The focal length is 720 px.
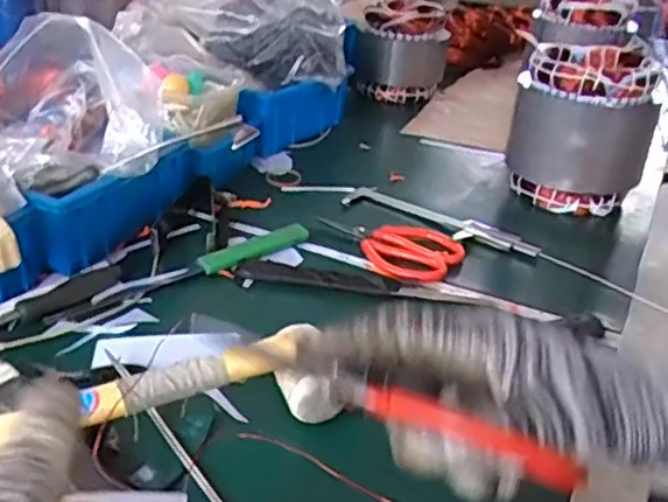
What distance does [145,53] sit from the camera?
35.75 inches

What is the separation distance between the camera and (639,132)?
0.790 m

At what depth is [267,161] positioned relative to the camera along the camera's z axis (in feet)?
3.006

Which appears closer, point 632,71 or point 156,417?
point 156,417

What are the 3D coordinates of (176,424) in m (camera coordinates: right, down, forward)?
(-0.114, 0.126, 0.515)

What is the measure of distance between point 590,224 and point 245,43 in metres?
0.472

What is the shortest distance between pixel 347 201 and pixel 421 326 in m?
0.537

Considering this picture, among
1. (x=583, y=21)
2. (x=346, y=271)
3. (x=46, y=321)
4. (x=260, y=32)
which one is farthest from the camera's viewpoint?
(x=583, y=21)

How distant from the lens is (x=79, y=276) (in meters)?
0.672

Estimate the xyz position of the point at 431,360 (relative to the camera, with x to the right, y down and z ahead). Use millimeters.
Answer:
(40, 45, 296)

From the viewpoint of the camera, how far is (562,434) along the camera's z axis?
0.272 meters

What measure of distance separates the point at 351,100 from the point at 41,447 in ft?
3.174

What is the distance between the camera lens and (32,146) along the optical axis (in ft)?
2.101

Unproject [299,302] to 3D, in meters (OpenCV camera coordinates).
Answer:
(-0.033, 0.049, 0.675)

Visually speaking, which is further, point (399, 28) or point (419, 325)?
point (399, 28)

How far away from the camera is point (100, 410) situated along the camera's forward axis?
0.470m

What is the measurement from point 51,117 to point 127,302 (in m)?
0.236

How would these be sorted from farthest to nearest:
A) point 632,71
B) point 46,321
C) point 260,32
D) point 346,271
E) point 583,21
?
1. point 583,21
2. point 260,32
3. point 632,71
4. point 346,271
5. point 46,321

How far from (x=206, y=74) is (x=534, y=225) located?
1.490ft

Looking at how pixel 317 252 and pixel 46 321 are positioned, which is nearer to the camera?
pixel 46 321

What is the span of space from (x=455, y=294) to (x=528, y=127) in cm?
27.6

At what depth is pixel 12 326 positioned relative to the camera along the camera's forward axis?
0.613m

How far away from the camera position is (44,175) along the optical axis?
0.681m
